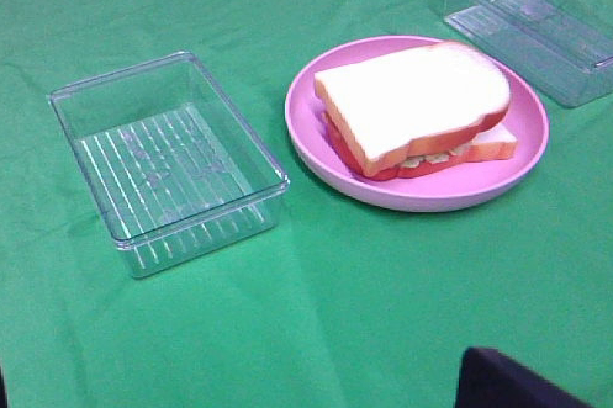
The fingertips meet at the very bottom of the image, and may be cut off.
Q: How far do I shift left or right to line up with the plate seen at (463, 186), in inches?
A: 7.4 to the right
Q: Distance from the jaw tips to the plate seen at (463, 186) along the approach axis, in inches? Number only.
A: 14.0
